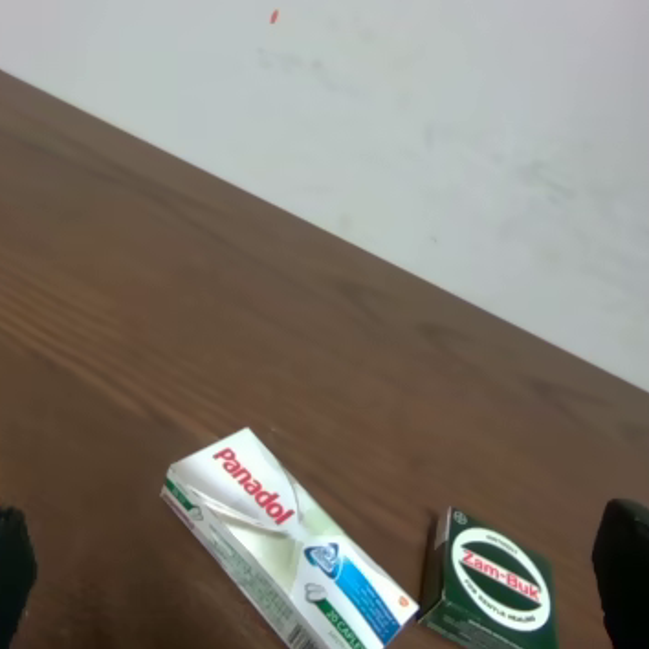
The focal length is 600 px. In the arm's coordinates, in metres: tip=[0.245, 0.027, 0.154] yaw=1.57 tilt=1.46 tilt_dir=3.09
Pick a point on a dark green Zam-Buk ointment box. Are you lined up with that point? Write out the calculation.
Dark green Zam-Buk ointment box: pixel (488, 607)
Spot straight below the gripper: below the image
Gap right in the image ≈ 0.157 m
Gap up in the image ≈ 0.100 m
Image right, in the arm's axes = (cos(yaw), sin(yaw)) = (cos(1.57), sin(1.57)) = (0.001, 1.000)
Image up, in the arm's axes = (-sin(yaw), cos(yaw)) = (-1.000, 0.001)
Move = gap right * image right + gap up * image up = 0.157 * (0.001, 1.000) + 0.100 * (-1.000, 0.001) = (-0.100, 0.157) m
Target = tip + move = (0.245, 0.027) + (-0.100, 0.157) = (0.145, 0.184) m
Length of the move = sqrt((-0.100)^2 + 0.157^2) = 0.186 m
Lined up (within 0.02 m)? 0.186 >= 0.02, so no
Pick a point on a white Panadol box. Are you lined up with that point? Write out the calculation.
White Panadol box: pixel (338, 607)
Spot straight below the gripper: below the image
Gap right in the image ≈ 0.075 m
Gap up in the image ≈ 0.079 m
Image right, in the arm's axes = (cos(yaw), sin(yaw)) = (cos(1.57), sin(1.57)) = (0.001, 1.000)
Image up, in the arm's axes = (-sin(yaw), cos(yaw)) = (-1.000, 0.001)
Move = gap right * image right + gap up * image up = 0.075 * (0.001, 1.000) + 0.079 * (-1.000, 0.001) = (-0.079, 0.075) m
Target = tip + move = (0.245, 0.027) + (-0.079, 0.075) = (0.166, 0.102) m
Length of the move = sqrt((-0.079)^2 + 0.075^2) = 0.109 m
Lined up (within 0.02 m)? 0.109 >= 0.02, so no
